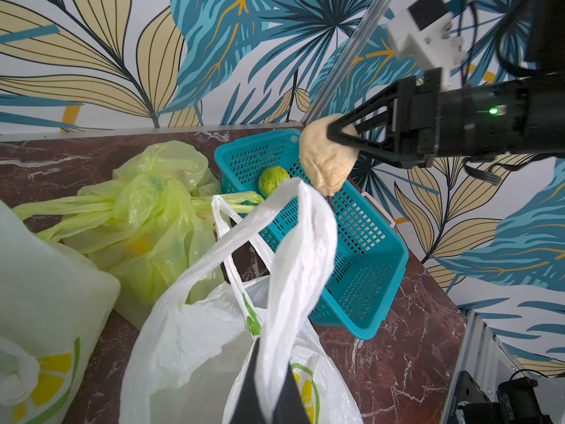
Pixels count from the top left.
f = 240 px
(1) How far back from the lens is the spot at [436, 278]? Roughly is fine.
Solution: The depth is 29 in.
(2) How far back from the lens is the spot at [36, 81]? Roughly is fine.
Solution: The depth is 13 in.
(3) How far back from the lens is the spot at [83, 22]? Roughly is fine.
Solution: The depth is 12 in.
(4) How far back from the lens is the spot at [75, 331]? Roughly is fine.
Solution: The depth is 8 in.
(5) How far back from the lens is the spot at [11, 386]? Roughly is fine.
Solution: The depth is 7 in.
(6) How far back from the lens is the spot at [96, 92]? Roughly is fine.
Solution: The depth is 15 in.
